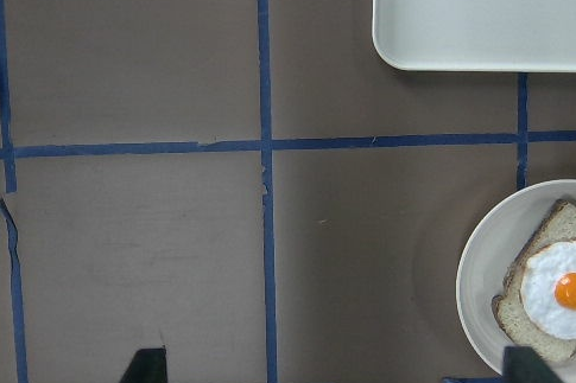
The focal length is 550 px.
Someone sees this photo directly on a screen. Which half, left or right, should they look at to find the bread at pixel (567, 222)? Right.
If x were measured rightward from the left edge, which of the plate at pixel (501, 234) and the image centre would have the higher x, the centre or the object? The object.
Where should a robot be, right or left of the plate at pixel (501, 234), to pull it away from the side edge of the picture it's nearest? Left.
Hand placement for shoving the bread at pixel (567, 222) away from the gripper: right or left side of it, from the camera's view? Left.
